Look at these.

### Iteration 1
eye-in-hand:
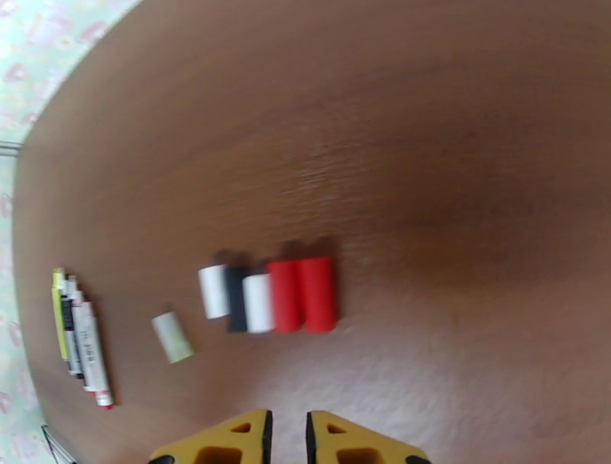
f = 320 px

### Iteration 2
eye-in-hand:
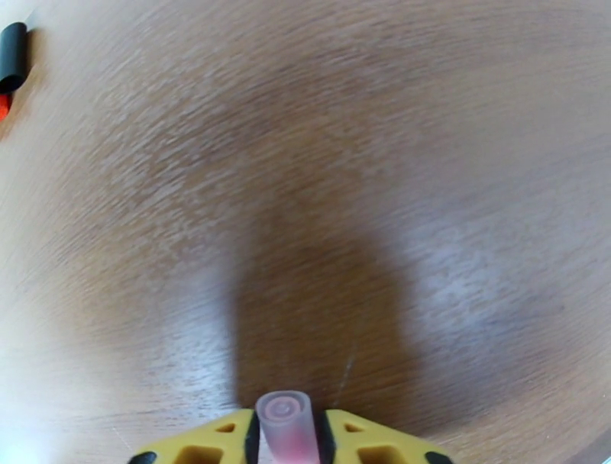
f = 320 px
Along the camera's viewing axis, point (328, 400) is 8.9 centimeters out.
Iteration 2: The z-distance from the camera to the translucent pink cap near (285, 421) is 8.0 centimeters.
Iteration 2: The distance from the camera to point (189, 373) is 9.4 centimeters.
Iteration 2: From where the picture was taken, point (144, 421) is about 10.7 centimeters away.
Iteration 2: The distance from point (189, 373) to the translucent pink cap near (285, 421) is 3.5 centimeters.
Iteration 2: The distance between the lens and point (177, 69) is 6.8 centimeters.
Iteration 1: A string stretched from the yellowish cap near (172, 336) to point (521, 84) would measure 28.1 centimeters.
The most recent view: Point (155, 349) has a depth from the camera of 9.3 centimeters.
